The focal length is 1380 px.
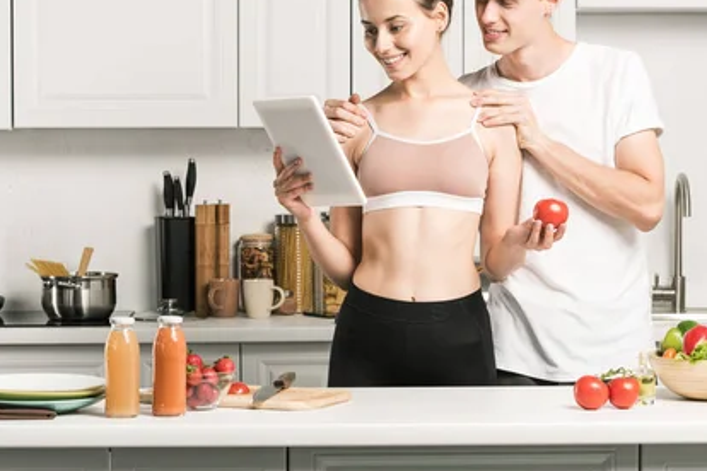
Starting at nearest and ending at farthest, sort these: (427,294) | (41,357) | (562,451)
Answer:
(562,451) → (427,294) → (41,357)

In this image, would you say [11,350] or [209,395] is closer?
[209,395]

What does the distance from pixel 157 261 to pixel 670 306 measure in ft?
5.70

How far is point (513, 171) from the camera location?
3.01 meters

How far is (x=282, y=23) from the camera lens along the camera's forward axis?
173 inches

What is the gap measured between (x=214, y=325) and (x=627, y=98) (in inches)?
67.1

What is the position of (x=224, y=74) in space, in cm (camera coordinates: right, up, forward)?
(-41, 51, 439)

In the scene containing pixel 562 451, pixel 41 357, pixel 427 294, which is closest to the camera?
pixel 562 451

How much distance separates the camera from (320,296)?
14.7ft

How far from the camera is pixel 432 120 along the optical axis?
9.75 feet

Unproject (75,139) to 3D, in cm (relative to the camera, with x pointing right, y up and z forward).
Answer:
(-96, 33, 478)

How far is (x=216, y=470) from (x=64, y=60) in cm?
223

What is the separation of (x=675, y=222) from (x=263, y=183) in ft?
4.65

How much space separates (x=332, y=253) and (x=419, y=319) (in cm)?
26

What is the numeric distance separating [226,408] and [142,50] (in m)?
2.05

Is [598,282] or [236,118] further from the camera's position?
[236,118]

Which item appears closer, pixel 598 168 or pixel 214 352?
pixel 598 168

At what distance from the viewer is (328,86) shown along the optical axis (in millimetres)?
4401

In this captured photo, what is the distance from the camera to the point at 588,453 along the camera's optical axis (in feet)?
8.20

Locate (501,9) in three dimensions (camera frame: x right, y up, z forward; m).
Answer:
(0.32, 0.50, 3.03)

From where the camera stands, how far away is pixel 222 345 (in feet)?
13.8

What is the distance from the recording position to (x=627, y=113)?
3.04 meters

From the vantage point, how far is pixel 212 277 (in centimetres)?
456
